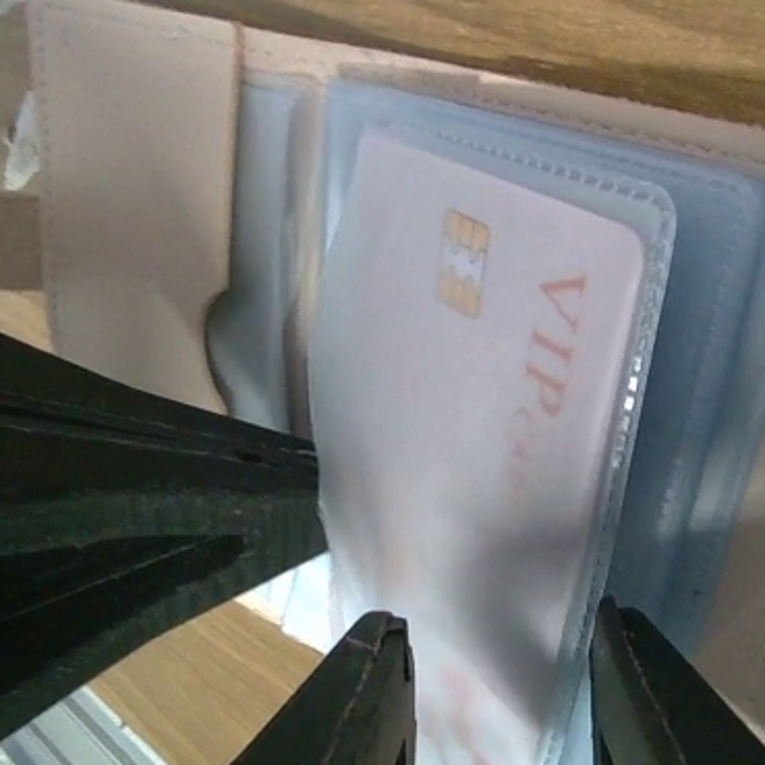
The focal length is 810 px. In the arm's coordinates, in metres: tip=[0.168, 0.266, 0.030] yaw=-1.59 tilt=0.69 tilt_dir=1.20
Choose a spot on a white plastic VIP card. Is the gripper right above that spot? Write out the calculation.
White plastic VIP card: pixel (475, 357)
Spot straight below the gripper: (512, 648)
Gap right in the image ≈ -0.007 m
Gap up in the image ≈ 0.035 m
Image right, in the arm's axes = (cos(yaw), sin(yaw)) = (cos(-1.59), sin(-1.59)) = (-0.019, -1.000)
Image up, in the arm's axes = (-sin(yaw), cos(yaw)) = (1.000, -0.019)
Move = gap right * image right + gap up * image up = -0.007 * (-0.019, -1.000) + 0.035 * (1.000, -0.019) = (0.035, 0.006) m
Target = tip + move = (0.168, 0.266) + (0.035, 0.006) = (0.203, 0.272) m
Length of the move = sqrt(0.035^2 + 0.006^2) = 0.036 m
Lined up (within 0.02 m)? 0.036 >= 0.02, so no
